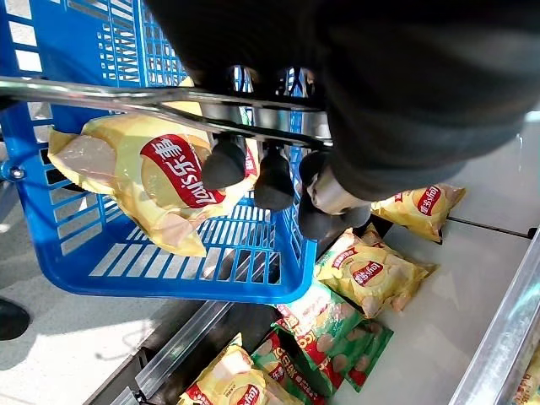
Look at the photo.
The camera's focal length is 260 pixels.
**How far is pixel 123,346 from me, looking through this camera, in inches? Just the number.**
25

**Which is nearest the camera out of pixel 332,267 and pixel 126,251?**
pixel 126,251

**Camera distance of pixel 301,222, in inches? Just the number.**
5

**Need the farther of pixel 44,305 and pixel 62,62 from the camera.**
pixel 44,305

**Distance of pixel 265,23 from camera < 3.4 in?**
yes

